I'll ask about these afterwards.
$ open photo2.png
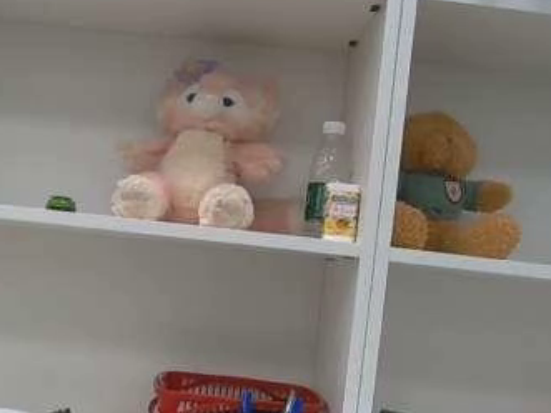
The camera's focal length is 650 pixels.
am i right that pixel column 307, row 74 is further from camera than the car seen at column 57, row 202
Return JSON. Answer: {"answer": true}
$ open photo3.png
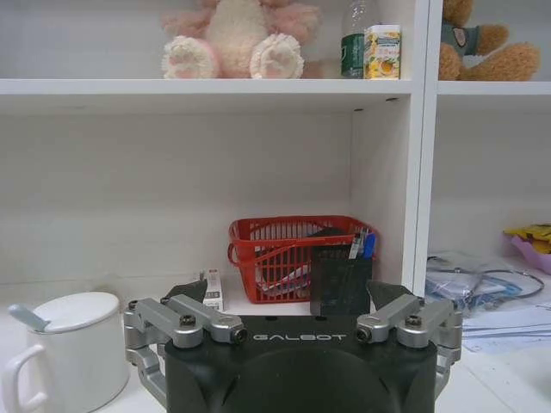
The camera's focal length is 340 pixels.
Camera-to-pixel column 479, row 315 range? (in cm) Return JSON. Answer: {"answer_cm": 49}
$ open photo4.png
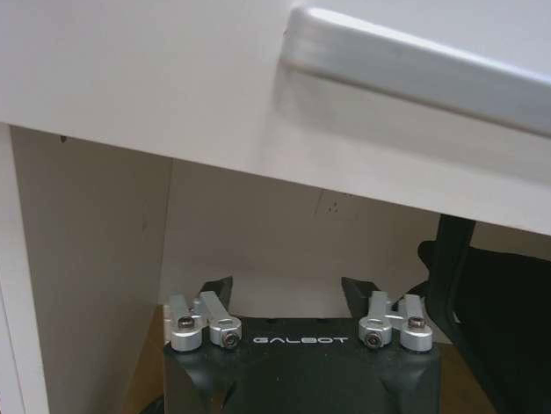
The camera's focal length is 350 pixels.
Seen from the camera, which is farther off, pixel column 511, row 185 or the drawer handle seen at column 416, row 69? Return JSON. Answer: {"answer": "pixel column 511, row 185"}
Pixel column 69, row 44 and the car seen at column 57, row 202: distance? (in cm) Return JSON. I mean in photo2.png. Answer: {"answer_cm": 34}
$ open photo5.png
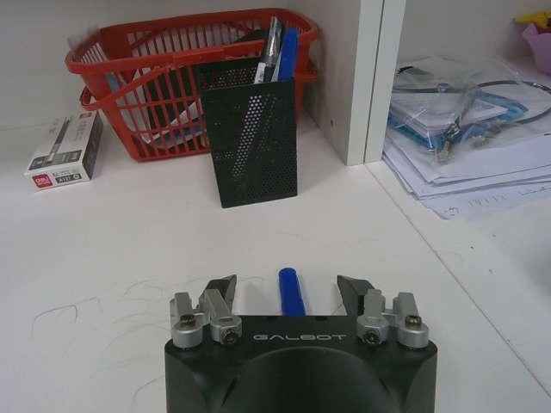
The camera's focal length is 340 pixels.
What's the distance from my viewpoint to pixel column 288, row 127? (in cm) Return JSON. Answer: {"answer_cm": 27}
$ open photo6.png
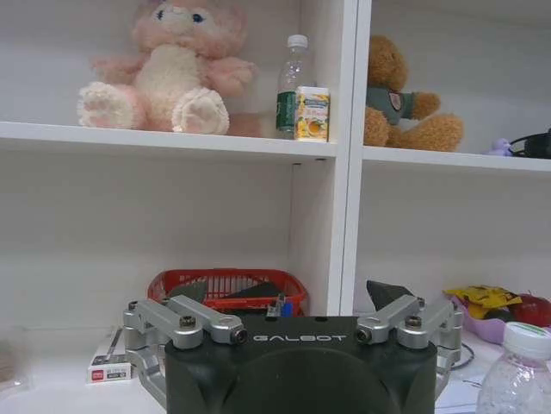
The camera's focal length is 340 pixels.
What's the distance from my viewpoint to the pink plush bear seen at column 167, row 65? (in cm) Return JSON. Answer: {"answer_cm": 50}
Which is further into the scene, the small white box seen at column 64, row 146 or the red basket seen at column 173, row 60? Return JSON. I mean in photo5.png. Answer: {"answer": "small white box"}
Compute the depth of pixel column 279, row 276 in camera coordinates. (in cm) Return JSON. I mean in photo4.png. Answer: {"answer_cm": 81}
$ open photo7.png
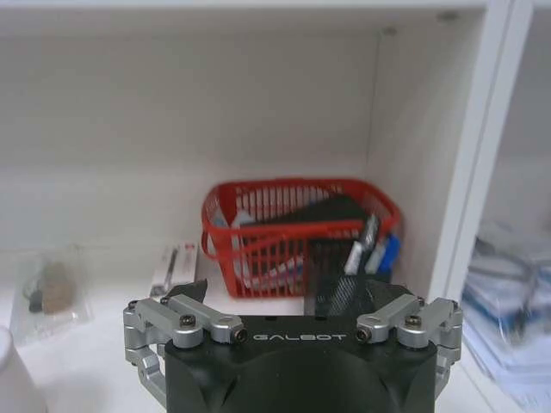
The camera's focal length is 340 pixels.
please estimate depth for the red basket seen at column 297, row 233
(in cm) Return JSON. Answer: {"answer_cm": 38}
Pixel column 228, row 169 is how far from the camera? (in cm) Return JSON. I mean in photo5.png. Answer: {"answer_cm": 29}
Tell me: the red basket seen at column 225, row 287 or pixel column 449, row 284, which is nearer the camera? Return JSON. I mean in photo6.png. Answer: {"answer": "red basket seen at column 225, row 287"}
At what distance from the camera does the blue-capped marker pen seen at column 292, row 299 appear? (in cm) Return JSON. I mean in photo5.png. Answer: {"answer_cm": 21}
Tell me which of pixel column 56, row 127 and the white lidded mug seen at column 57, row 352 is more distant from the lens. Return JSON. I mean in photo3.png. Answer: {"answer": "pixel column 56, row 127"}
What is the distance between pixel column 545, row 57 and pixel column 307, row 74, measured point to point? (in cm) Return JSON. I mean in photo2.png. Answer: {"answer_cm": 36}
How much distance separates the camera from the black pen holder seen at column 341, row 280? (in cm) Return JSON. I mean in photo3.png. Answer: {"answer_cm": 46}
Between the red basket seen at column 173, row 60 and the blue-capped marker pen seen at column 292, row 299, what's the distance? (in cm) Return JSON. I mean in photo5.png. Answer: {"answer_cm": 23}
